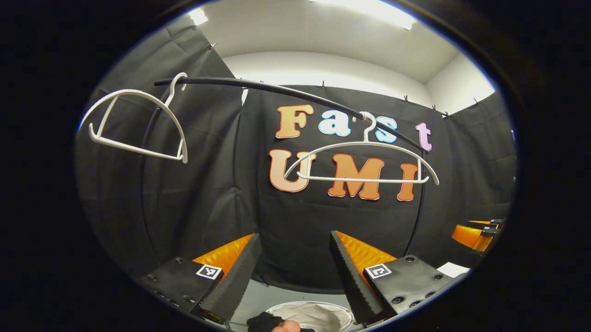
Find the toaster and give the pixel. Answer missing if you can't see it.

missing

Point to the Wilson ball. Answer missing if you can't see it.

missing

